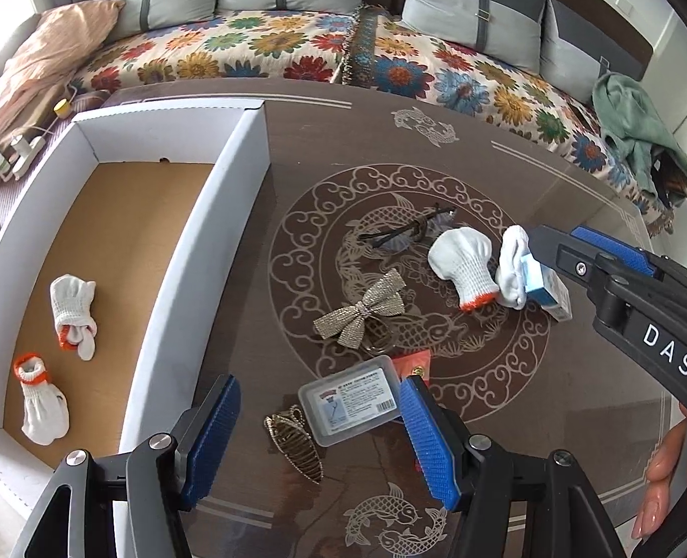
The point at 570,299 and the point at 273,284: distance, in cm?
Approximately 41.8cm.

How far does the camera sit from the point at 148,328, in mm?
Approximately 190mm.

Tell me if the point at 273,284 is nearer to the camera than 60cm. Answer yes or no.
Yes.

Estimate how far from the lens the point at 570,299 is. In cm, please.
Approximately 36.9cm.

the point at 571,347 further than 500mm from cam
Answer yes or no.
No.

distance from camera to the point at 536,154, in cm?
Approximately 49.5cm.

